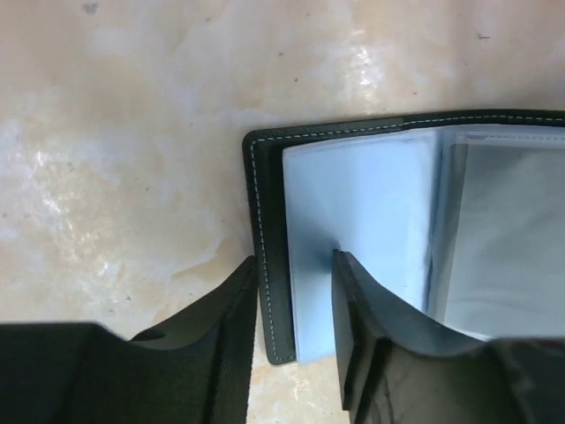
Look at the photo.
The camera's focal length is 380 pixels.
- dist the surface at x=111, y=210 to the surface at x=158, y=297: 4.0 cm
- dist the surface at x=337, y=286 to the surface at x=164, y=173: 7.0 cm
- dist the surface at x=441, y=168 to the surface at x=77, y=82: 13.1 cm
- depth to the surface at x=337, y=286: 11.2 cm
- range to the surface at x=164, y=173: 13.3 cm
